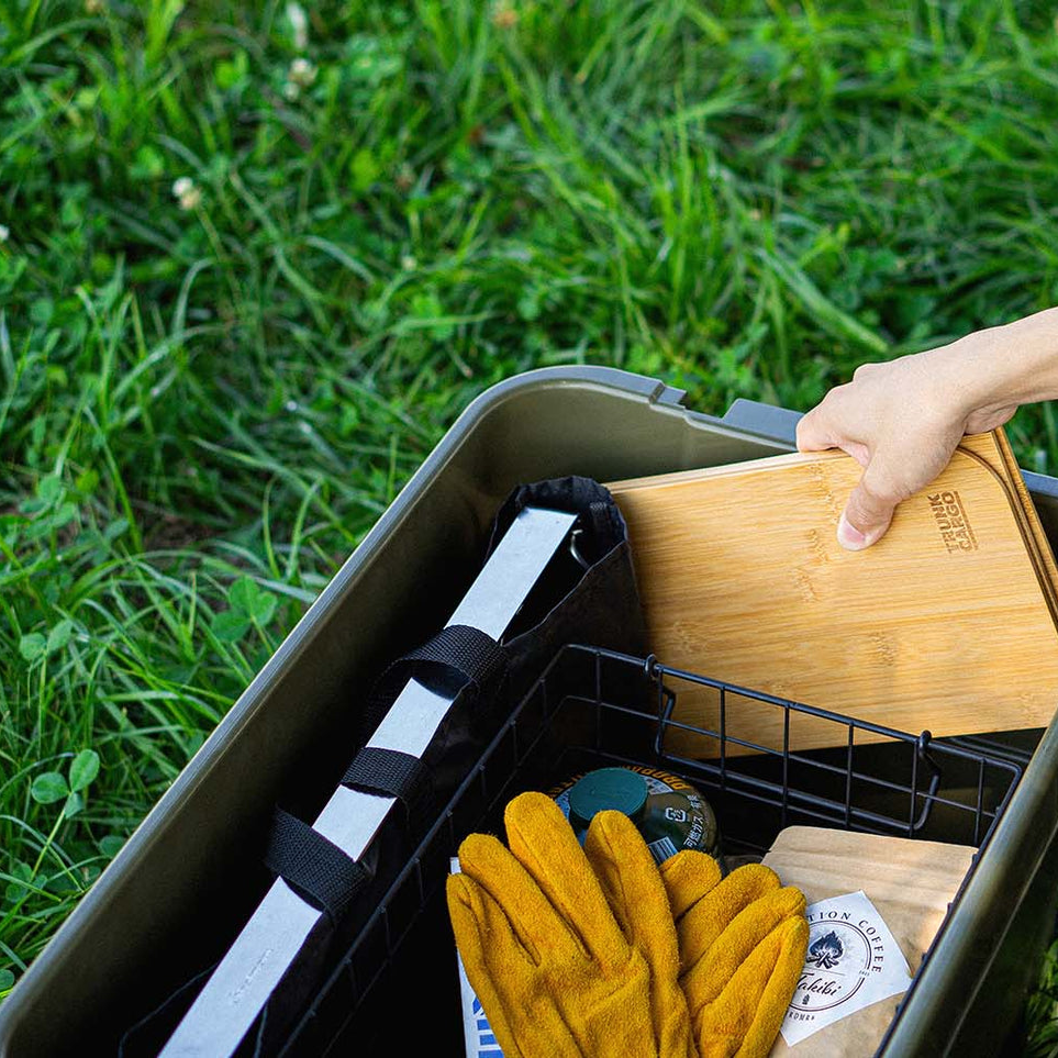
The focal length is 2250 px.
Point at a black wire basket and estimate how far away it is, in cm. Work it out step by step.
Pixel: (639, 734)
Edges: (290, 1033), (989, 747)
Size in the image = sqrt((989 - 290)**2 + (1033 - 747)**2) = 755 px
Physical size ~ 39.4 cm
Depth = focal length * physical size / size in the image = 2250 * 39.4 / 755 = 117.4 cm
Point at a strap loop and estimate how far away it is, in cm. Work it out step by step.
Pixel: (313, 865)
Edges: (271, 825), (351, 900)
Size in the image = sqrt((351 - 271)**2 + (900 - 825)**2) = 110 px
Physical size ~ 4.9 cm
Depth = focal length * physical size / size in the image = 2250 * 4.9 / 110 = 100.2 cm
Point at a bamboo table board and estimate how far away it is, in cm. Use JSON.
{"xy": [852, 609], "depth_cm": 116.9}
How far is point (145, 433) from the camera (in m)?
1.515
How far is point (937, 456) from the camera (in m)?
1.082
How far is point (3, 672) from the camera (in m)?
1.348
